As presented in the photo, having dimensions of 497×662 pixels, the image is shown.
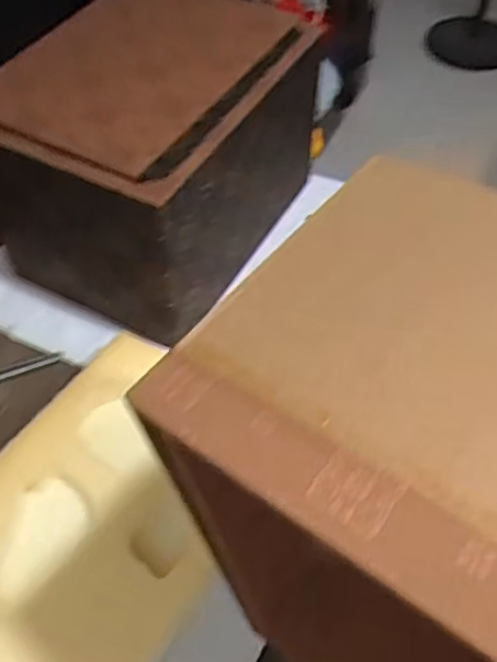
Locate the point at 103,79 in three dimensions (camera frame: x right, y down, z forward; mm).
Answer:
(-162, -281, 735)

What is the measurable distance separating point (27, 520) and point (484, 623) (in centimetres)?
50.9

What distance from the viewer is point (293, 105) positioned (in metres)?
0.779

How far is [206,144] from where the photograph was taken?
0.656m

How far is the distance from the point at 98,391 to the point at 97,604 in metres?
0.226

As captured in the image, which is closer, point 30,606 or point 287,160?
point 30,606

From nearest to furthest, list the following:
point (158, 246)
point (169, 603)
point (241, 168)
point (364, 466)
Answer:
point (364, 466) → point (169, 603) → point (158, 246) → point (241, 168)

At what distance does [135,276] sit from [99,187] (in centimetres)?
12.1

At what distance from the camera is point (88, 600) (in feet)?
1.828

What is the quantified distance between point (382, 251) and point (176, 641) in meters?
0.408

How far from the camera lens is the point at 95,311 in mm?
820

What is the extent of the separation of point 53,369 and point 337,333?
55.6 centimetres

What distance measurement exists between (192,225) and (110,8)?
30.6cm

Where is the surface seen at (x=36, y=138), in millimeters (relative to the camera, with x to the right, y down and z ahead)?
(-218, -198, 673)

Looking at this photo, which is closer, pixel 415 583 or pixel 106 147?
pixel 415 583

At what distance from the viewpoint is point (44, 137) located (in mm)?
672

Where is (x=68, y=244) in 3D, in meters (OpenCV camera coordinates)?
(-0.205, -0.098, 0.740)

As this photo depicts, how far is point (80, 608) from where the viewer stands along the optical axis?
21.76 inches

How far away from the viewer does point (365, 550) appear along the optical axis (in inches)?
8.88

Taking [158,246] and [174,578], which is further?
[158,246]

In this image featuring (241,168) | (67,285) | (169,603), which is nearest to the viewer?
(169,603)

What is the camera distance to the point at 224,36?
79.6 centimetres

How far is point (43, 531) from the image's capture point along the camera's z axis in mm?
606
